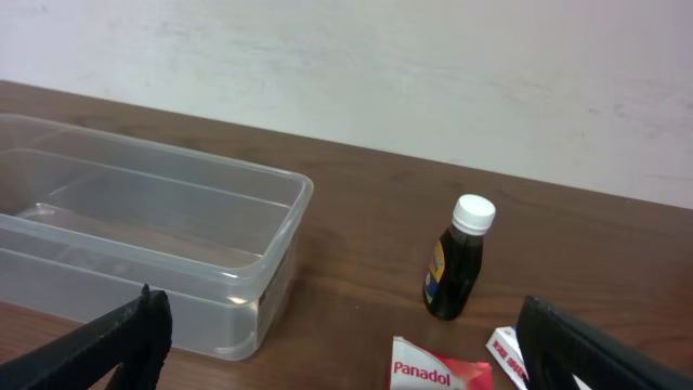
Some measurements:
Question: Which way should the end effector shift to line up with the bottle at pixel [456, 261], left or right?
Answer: right

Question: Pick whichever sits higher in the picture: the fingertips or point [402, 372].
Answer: the fingertips

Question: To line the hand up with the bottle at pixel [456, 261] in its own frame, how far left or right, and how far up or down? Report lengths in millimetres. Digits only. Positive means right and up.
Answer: (91, -99)

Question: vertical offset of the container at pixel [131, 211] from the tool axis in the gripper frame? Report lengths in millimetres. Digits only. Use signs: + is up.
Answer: -91

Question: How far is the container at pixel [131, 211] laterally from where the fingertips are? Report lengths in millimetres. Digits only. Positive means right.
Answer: -215

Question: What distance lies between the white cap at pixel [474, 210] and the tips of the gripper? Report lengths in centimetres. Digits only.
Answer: 20.4

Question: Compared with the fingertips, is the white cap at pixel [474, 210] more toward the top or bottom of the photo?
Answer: top

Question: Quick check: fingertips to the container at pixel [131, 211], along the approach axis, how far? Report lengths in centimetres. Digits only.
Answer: 23.8

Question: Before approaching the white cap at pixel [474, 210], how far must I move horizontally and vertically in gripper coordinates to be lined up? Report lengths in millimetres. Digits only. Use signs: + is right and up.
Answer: (100, -53)

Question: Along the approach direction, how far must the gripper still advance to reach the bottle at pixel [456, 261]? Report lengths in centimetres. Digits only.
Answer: 16.7

